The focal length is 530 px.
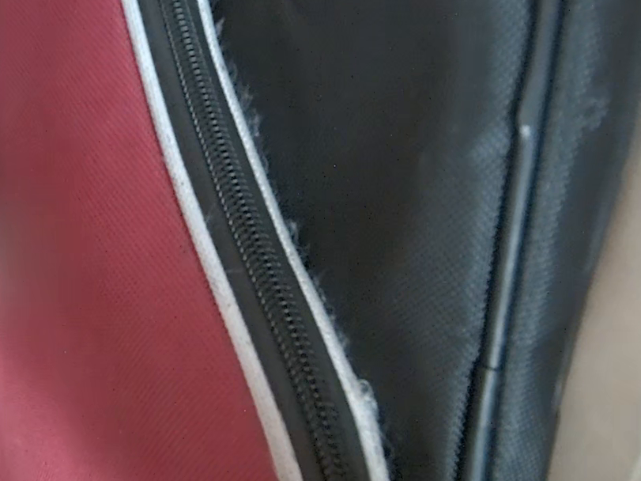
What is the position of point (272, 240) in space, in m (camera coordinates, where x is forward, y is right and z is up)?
(0.105, -0.010, 0.000)

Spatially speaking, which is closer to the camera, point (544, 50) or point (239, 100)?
point (544, 50)

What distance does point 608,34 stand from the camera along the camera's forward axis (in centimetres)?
9.6

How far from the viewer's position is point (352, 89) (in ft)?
0.363

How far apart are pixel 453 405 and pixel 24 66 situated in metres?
0.128

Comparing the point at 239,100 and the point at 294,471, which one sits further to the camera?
the point at 239,100

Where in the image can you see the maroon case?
(129, 357)

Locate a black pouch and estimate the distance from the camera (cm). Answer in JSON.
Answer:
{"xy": [409, 111], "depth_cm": 10.3}

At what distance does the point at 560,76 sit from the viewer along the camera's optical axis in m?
0.095

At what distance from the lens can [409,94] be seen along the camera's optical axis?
0.103 meters

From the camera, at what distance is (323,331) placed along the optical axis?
0.104 metres

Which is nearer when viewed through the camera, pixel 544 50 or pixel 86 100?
pixel 544 50

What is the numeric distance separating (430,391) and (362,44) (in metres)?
0.062

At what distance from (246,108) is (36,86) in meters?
0.058

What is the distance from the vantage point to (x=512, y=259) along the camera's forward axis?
102 millimetres

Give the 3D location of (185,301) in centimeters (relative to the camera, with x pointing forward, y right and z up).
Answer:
(10.2, -2.7, -1.1)

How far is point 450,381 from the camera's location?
0.107 metres

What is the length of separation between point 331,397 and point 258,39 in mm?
74

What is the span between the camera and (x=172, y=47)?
0.360ft
